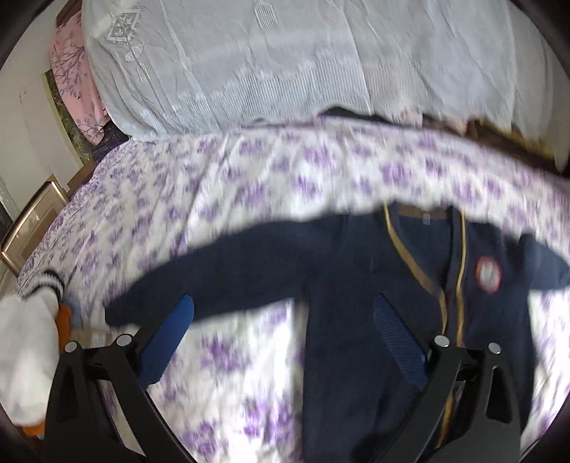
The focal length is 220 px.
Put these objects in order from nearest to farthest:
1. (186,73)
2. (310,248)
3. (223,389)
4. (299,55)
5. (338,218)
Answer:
(223,389) < (310,248) < (338,218) < (299,55) < (186,73)

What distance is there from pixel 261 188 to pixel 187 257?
0.17 meters

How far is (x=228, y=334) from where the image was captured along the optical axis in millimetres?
218

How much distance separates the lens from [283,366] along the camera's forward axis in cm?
20.0

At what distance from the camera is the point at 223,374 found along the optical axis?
189 millimetres

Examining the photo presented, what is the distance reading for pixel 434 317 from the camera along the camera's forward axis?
0.633 feet

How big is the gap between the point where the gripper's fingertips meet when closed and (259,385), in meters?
0.13

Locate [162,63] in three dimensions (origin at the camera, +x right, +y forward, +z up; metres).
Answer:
(-0.378, 0.457, 0.541)

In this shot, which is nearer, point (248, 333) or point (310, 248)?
point (248, 333)

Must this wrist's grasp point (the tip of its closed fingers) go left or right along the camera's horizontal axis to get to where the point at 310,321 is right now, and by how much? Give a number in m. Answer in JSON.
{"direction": "right", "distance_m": 0.031}

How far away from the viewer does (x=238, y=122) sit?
62.5cm

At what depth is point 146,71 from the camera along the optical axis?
1.549 ft

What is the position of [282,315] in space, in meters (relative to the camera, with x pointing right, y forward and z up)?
(0.000, 0.236, -0.092)

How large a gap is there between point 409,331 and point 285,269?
0.20 metres

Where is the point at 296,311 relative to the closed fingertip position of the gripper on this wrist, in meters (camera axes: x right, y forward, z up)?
(0.017, 0.112, -0.054)

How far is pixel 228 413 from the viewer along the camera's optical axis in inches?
6.33

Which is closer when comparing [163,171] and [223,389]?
[223,389]

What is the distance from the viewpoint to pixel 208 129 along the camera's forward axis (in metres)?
0.66

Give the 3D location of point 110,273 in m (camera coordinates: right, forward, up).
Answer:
(-0.314, 0.305, -0.072)

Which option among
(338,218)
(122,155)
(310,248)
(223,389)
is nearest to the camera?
(223,389)

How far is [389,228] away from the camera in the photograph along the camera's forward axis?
0.30 m

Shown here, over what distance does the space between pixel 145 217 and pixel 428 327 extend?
51.7 cm

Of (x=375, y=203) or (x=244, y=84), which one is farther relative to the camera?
(x=244, y=84)

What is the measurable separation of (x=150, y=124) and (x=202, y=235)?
0.67 metres

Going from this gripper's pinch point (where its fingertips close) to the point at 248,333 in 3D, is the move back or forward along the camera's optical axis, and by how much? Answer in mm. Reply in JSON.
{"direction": "forward", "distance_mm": 88}

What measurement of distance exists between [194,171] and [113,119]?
671 millimetres

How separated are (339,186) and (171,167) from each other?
433 mm
